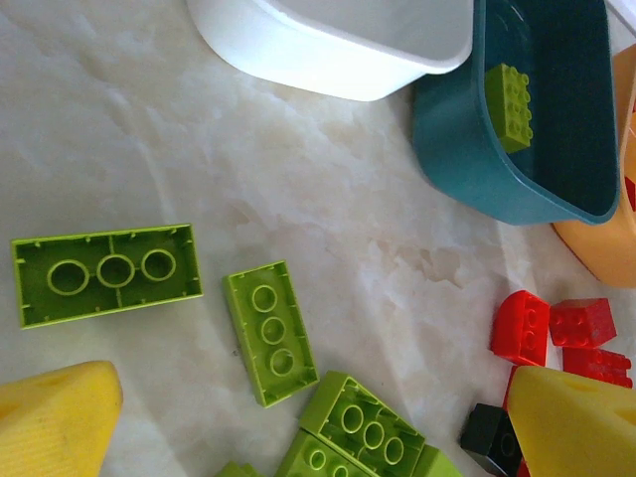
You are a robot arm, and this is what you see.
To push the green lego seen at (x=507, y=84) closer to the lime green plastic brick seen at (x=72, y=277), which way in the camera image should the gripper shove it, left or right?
Left
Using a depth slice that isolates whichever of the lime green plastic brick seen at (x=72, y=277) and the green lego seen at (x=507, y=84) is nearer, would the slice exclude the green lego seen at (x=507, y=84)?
Yes
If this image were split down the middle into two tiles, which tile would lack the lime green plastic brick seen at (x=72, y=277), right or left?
Right
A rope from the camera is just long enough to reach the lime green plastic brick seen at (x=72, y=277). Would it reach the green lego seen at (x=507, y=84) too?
No
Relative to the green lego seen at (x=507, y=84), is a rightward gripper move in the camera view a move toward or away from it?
Toward
